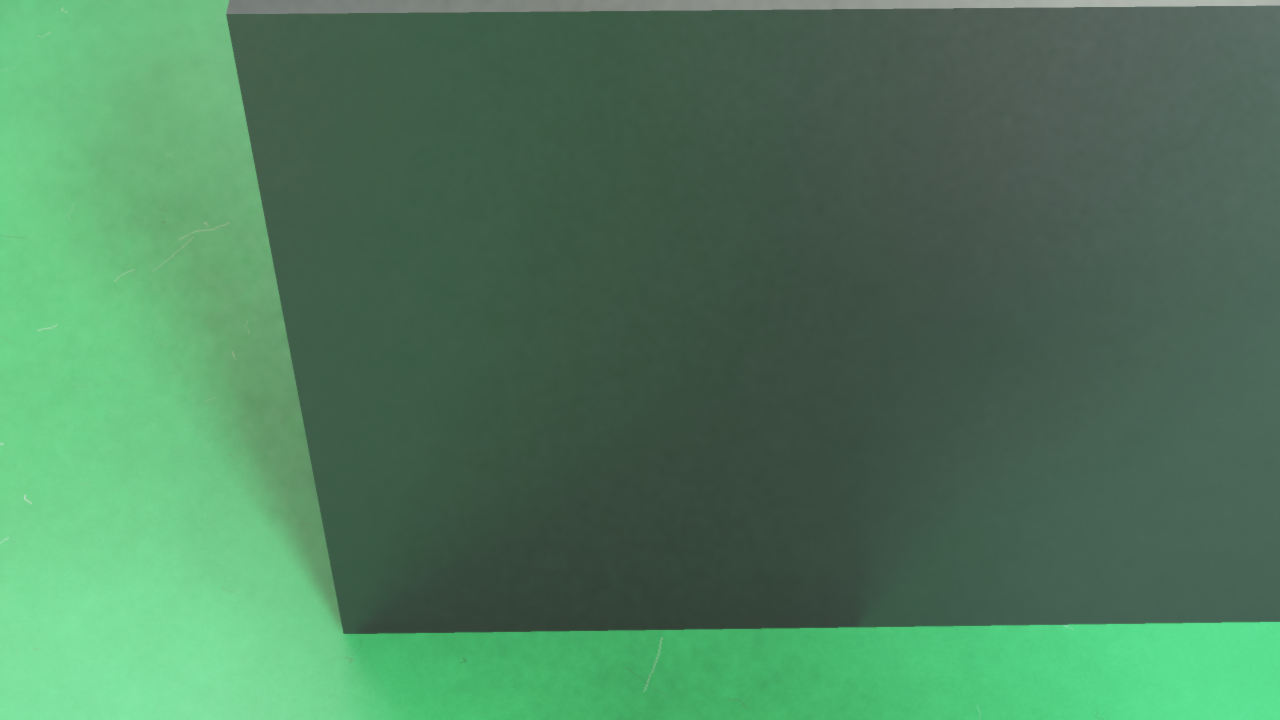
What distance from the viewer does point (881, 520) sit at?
39.8 centimetres

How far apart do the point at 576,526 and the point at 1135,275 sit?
128mm

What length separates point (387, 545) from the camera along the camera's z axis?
401 millimetres

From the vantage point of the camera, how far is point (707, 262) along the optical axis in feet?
1.125

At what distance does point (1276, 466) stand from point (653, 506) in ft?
0.425

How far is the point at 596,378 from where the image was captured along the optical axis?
0.365m

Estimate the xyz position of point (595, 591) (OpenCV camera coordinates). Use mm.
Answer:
(-10, 51, 414)

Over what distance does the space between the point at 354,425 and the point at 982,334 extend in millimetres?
125

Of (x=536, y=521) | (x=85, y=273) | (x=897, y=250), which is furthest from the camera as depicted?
(x=85, y=273)

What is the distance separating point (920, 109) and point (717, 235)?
0.145 feet

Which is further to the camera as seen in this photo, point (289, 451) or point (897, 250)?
point (289, 451)

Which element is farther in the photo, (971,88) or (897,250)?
(897,250)

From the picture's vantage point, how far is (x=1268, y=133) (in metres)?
0.323

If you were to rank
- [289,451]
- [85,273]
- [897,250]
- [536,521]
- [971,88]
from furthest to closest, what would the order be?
1. [85,273]
2. [289,451]
3. [536,521]
4. [897,250]
5. [971,88]

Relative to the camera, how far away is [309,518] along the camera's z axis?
44.7 cm

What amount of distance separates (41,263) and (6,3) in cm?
12.6

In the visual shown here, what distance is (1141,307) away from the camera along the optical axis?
353 millimetres

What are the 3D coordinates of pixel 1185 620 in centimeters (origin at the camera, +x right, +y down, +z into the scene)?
(12.4, 5.9, 42.6)

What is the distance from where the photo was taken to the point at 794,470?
15.18 inches

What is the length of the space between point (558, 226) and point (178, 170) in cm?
23.4

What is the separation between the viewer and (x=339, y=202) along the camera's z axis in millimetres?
331

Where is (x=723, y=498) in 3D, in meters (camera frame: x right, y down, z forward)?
(0.018, 0.029, 0.392)
